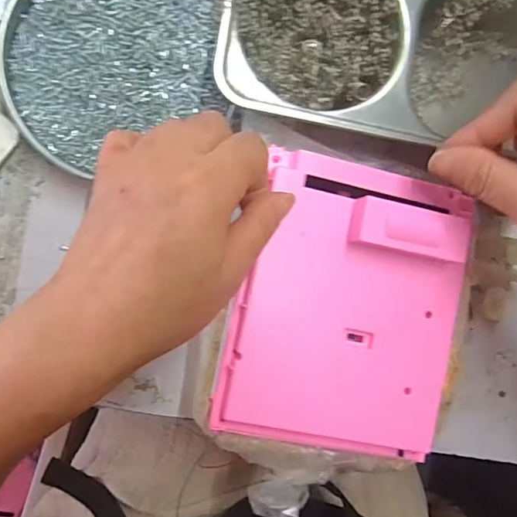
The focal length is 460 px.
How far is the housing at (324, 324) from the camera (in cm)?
25.4
